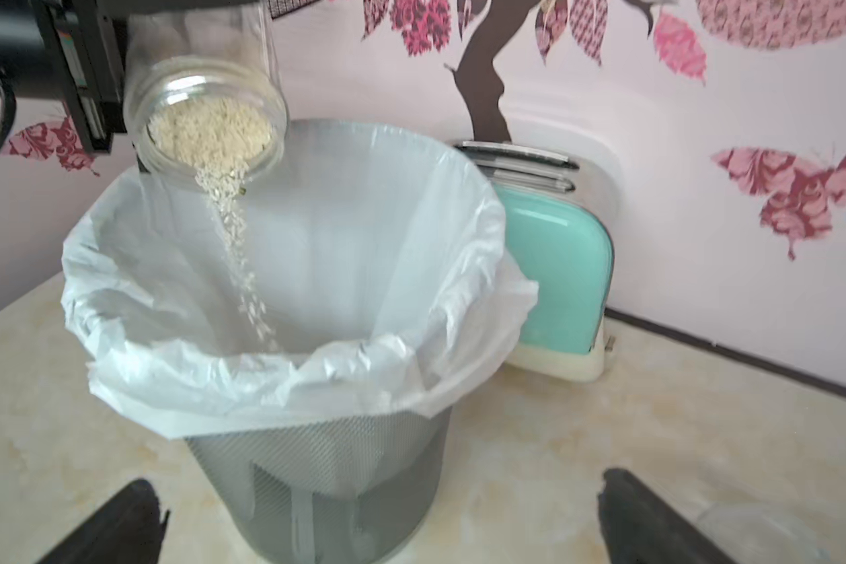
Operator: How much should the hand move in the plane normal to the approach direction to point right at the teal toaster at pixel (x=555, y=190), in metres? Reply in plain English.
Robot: In the end effector's frame, pointing the fingers straight at the teal toaster at pixel (x=555, y=190) calls for a shift of 0.178 metres to the right and 0.075 metres down.
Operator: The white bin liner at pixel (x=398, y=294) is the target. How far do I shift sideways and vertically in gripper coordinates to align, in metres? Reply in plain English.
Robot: The sideways and vertical offset from the gripper's axis to the white bin liner at pixel (x=398, y=294) is 0.013 metres to the right and 0.123 metres down.
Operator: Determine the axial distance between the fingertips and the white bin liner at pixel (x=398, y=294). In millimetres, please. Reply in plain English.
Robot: The axial distance from the jaws to the white bin liner at pixel (x=398, y=294) is 270 millimetres.
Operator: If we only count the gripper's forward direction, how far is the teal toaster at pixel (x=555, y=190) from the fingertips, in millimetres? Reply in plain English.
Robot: Ignoring sideways offset, the teal toaster at pixel (x=555, y=190) is ahead of the fingertips along the gripper's axis by 382 millimetres.
